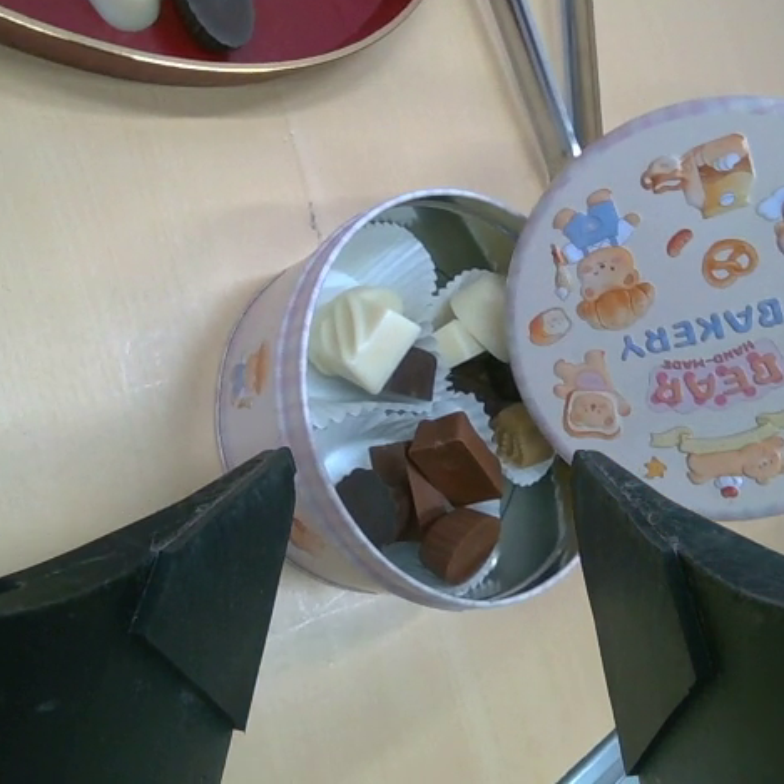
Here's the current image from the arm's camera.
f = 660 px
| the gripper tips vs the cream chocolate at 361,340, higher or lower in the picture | lower |
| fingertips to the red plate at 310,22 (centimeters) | 20.5 |
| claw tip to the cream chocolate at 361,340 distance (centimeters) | 6.5 |
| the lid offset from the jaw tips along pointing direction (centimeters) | 7.3 |
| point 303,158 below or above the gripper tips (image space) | above |
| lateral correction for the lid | right |
